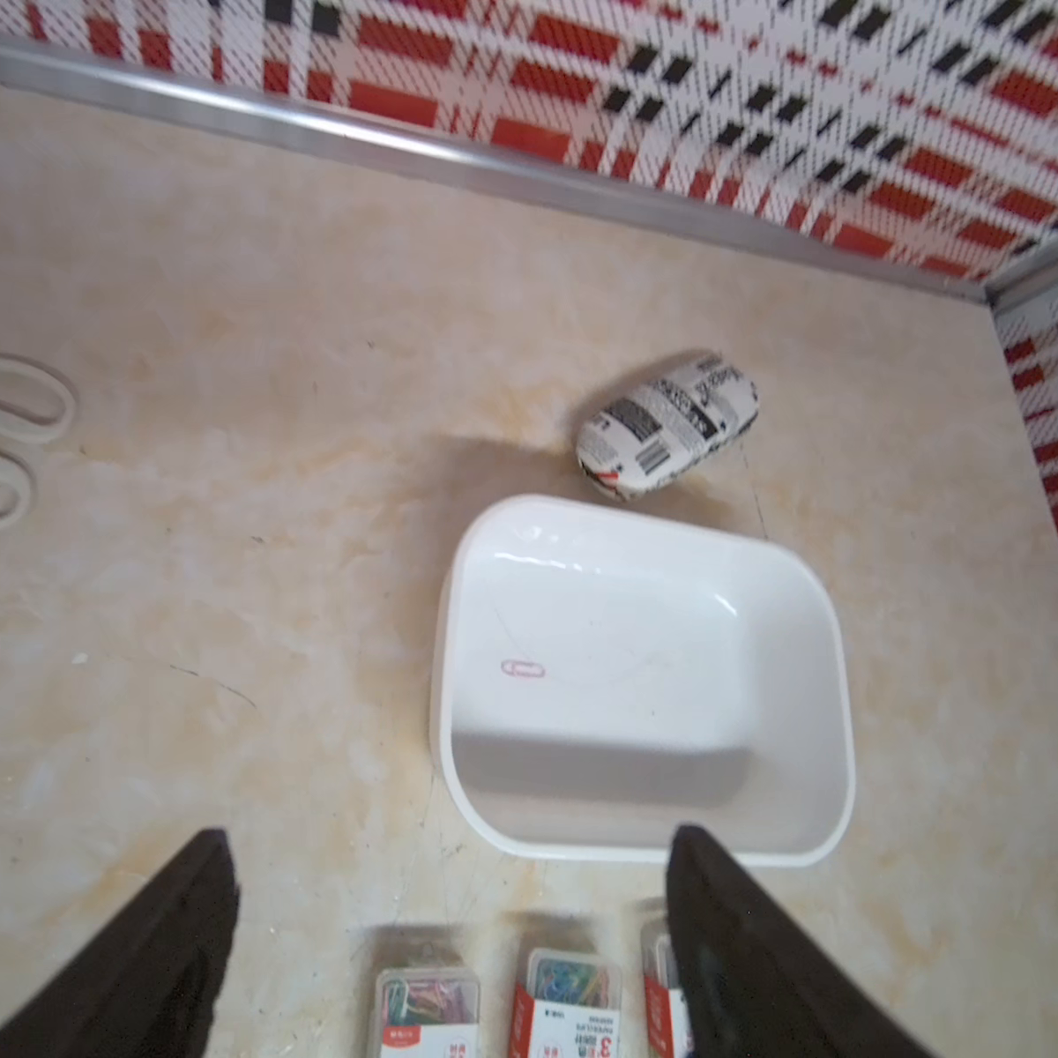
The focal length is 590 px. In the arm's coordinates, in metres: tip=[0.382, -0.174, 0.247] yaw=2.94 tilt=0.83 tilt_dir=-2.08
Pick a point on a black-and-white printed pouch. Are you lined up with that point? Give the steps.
Black-and-white printed pouch: at (668, 425)
Where the gripper would land, going straight down: (307, 767)
Gap right in the image ≈ 0.217 m
Gap up in the image ≈ 0.196 m
Image right, in the arm's axes = (cos(yaw), sin(yaw)) = (cos(2.94), sin(2.94)) = (-0.980, 0.200)
Image up, in the arm's axes = (-sin(yaw), cos(yaw)) = (-0.200, -0.980)
Move = gap right × image right + gap up × image up = 0.217 × (-0.980, 0.200) + 0.196 × (-0.200, -0.980) = (-0.252, -0.149) m
New position = tip + move = (0.382, -0.174) + (-0.252, -0.149) = (0.130, -0.323) m
Length of the move = √((-0.252)² + (-0.149)²) = 0.293 m
Lined up (within 0.02 m)? 0.293 ≥ 0.02, so no
